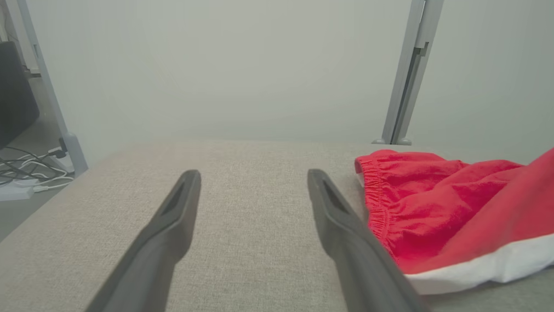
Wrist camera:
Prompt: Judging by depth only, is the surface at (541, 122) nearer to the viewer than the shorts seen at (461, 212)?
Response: no

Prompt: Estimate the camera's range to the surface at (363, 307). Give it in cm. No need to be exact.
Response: 6 cm

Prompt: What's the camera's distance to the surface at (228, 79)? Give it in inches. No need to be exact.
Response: 28 in

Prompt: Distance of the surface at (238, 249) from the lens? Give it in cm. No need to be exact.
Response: 24 cm

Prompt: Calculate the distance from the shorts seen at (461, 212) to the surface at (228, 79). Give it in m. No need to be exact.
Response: 0.60 m

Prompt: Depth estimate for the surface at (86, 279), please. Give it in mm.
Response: 212 mm

